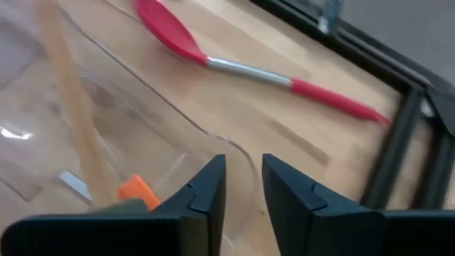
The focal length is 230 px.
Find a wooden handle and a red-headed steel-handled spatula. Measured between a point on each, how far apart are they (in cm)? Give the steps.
Wooden handle: at (98, 178), depth ≈ 23.5 cm
Red-headed steel-handled spatula: at (160, 20), depth ≈ 26.2 cm
Offset in the image plane ≈ 18.2 cm
Depth offset = 26.2 − 23.5 = 2.7 cm
Total distance = √(offset in the image plane² + depth offset²) = √(18.2² + 2.7²) = 18.4 cm
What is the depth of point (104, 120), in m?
0.256
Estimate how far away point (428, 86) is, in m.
0.296
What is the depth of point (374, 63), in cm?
30.9
